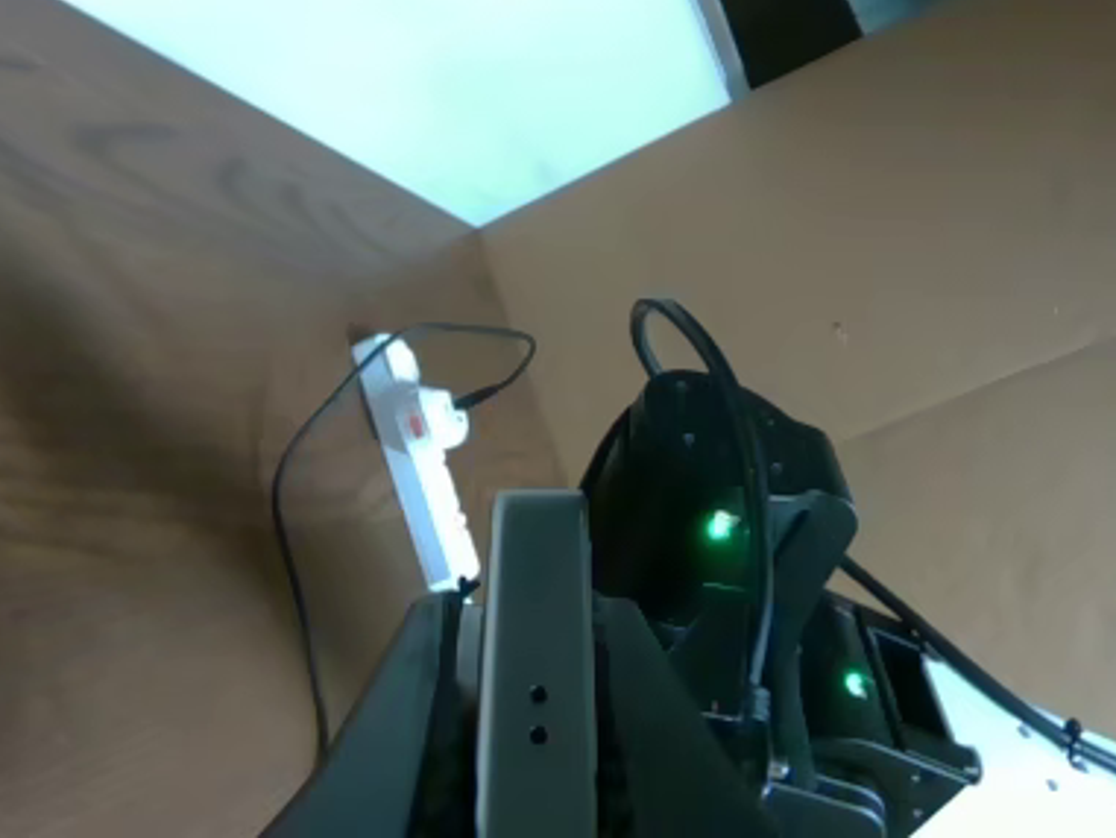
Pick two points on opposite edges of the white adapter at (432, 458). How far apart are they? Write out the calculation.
Real size ≈ 20.1 cm
Edges: (393, 339), (471, 576)
Size in the image = √((471 − 393)² + (576 − 339)²) = 250 px
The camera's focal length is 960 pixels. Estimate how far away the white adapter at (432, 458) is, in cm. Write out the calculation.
Depth = focal length × real size / size in the image = 960 × 20.1 / 250 = 77.2 cm
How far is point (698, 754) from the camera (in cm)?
6.3
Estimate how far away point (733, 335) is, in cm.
110.4
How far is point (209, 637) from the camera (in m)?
0.49
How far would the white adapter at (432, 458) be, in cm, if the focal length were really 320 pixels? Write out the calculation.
Depth = focal length × real size / size in the image = 320 × 20.1 / 250 = 25.7 cm
